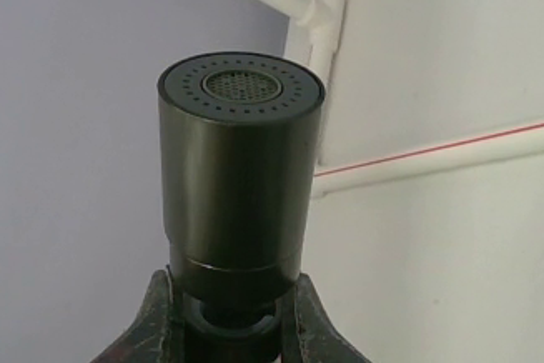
Query: What's the minimum gripper opening that fits around the short stubby black cylinder at (240, 114)? In centimetres, please.
Result: The short stubby black cylinder at (240, 114): about 2.6cm.
Query: How far does the short stubby black cylinder at (240, 114) extend at its longest? In centimetres, please.
Result: Somewhere around 4.8cm.
Query: Range to the short stubby black cylinder at (240, 114)? In centimetres, please.
Result: 10.2cm from the camera.
